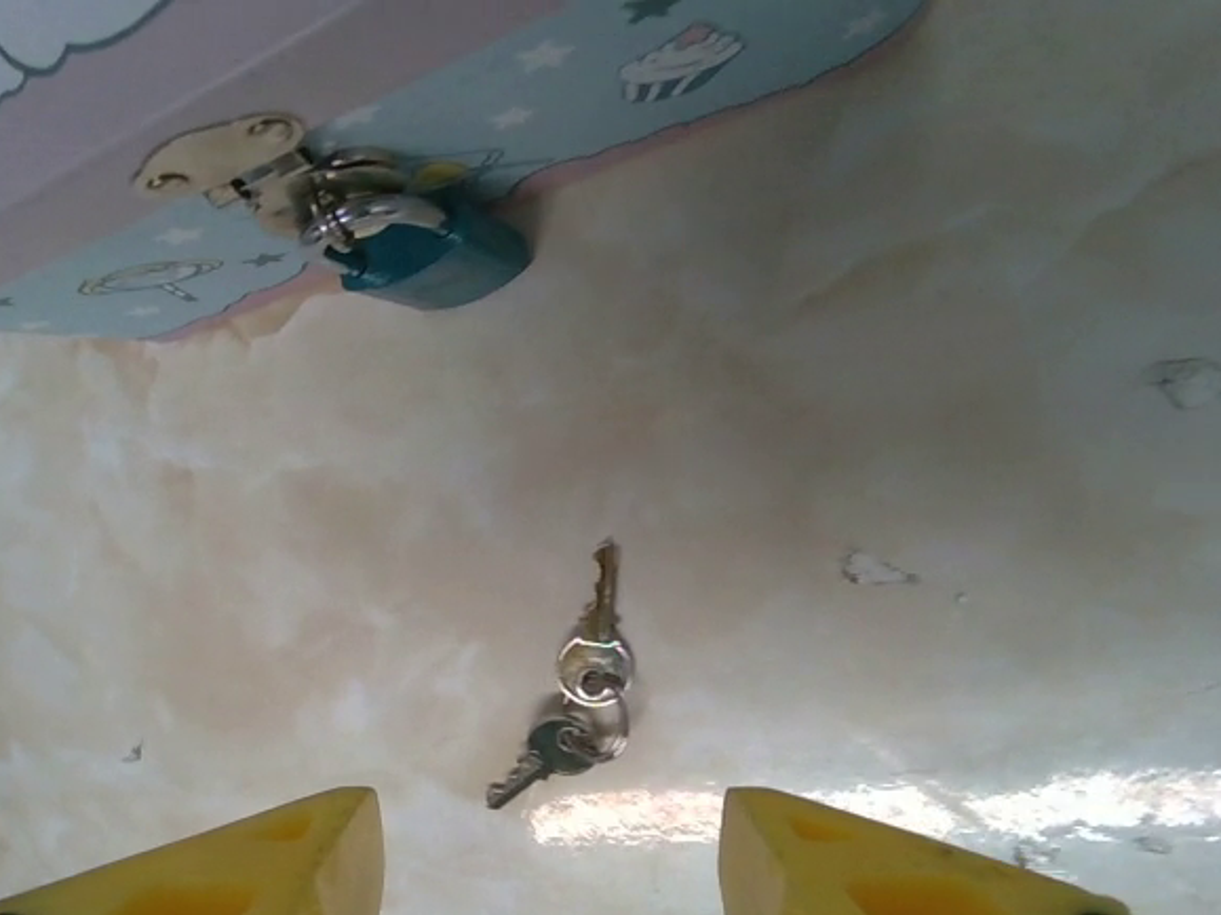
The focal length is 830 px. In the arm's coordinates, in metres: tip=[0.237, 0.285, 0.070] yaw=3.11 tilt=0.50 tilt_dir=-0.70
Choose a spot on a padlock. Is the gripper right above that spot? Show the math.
Padlock: pixel (424, 245)
Spot straight below the gripper: (685, 664)
Error right in the picture ≈ -0.036 m
Error up in the picture ≈ 0.071 m
Picture right, in the arm's axes = (cos(yaw), sin(yaw)) = (cos(3.11), sin(3.11)) = (-1.000, 0.032)
Picture up, in the arm's axes = (-sin(yaw), cos(yaw)) = (-0.032, -1.000)
Move = error right × picture right + error up × picture up = -0.036 × (-1.000, 0.032) + 0.071 × (-0.032, -1.000) = (0.034, -0.072) m
Target = tip + move = (0.237, 0.285) + (0.034, -0.072) = (0.271, 0.213) m
Length of the move = √(0.034² + (-0.072)²) = 0.080 m
Lined up (within 0.02 m)? 0.080 ≥ 0.02, so no
